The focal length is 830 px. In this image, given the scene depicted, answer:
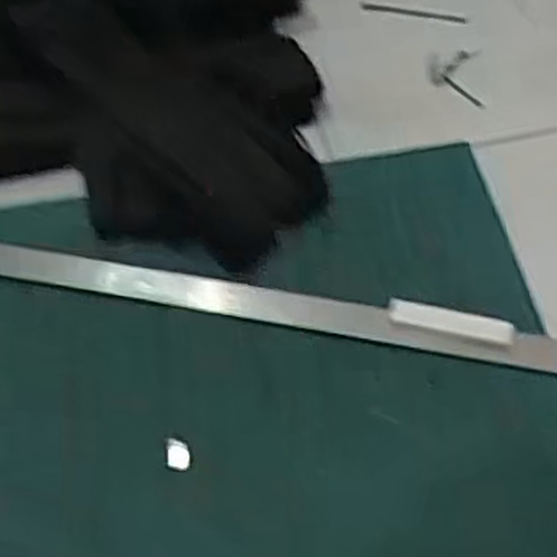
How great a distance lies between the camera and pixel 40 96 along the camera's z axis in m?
0.967

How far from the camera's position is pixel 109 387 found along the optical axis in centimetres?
79.9

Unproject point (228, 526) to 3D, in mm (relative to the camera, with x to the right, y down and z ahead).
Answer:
(-44, 217, 723)

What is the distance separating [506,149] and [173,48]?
1.307 feet

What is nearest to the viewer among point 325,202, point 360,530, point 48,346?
point 360,530

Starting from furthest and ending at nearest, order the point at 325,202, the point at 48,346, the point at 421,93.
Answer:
1. the point at 421,93
2. the point at 325,202
3. the point at 48,346

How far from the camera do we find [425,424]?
759mm

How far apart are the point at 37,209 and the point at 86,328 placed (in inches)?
6.39

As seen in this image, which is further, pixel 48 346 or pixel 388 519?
pixel 48 346

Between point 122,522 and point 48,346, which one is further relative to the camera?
point 48,346

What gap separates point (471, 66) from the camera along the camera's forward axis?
1.026m

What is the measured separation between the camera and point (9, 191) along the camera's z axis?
0.931 meters

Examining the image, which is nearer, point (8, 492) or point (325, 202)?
point (8, 492)

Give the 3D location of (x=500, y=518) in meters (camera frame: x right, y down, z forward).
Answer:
(0.192, 0.208, 0.706)

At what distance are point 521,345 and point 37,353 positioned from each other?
472 mm

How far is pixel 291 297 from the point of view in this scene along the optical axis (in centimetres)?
82.7

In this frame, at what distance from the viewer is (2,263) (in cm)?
87.9

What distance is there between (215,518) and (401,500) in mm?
165

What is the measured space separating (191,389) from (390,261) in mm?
274

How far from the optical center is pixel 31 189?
92.6cm

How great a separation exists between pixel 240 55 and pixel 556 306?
47.1 cm

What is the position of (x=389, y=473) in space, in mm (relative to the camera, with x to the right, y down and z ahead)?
(100, 176, 739)

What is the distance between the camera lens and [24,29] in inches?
40.34
